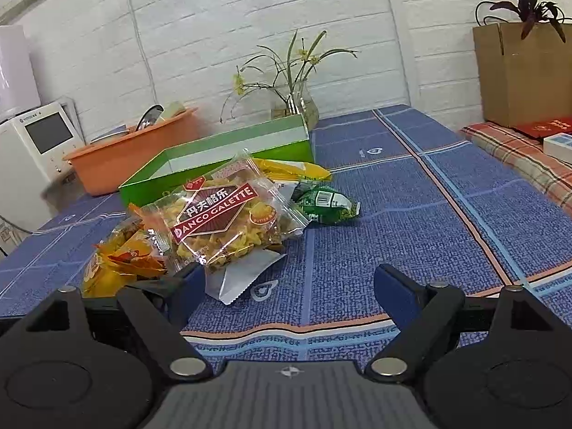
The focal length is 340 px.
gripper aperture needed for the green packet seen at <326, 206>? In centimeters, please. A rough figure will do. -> 4 cm
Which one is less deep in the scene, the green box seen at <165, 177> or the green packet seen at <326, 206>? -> The green packet, it seems.
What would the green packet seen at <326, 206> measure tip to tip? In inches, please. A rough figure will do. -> Roughly 2 in at its longest.
